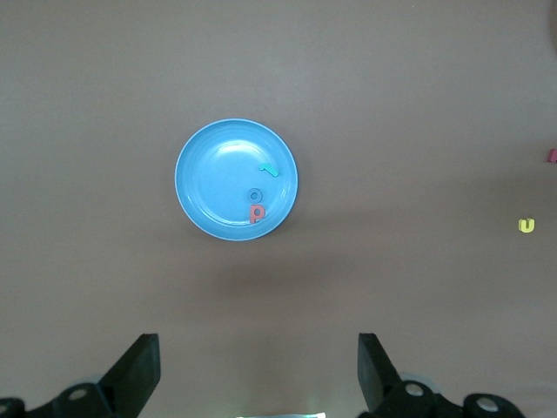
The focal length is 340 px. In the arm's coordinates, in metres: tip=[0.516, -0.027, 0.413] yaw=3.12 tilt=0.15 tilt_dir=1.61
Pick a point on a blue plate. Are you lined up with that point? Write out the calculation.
Blue plate: pixel (209, 173)
Where the gripper would land: (272, 193)
Error right in the picture ≈ -0.103 m
Error up in the picture ≈ 0.035 m
Picture right, in the arm's axes = (cos(yaw), sin(yaw)) = (cos(3.12), sin(3.12)) = (-1.000, 0.022)
Picture up, in the arm's axes = (-sin(yaw), cos(yaw)) = (-0.022, -1.000)
Move = error right × picture right + error up × picture up = -0.103 × (-1.000, 0.022) + 0.035 × (-0.022, -1.000) = (0.102, -0.037) m
Target = tip + move = (0.516, -0.027) + (0.102, -0.037) = (0.618, -0.064) m
Length of the move = √(0.102² + (-0.037)²) = 0.109 m
Lined up (within 0.02 m)? 0.109 ≥ 0.02, so no
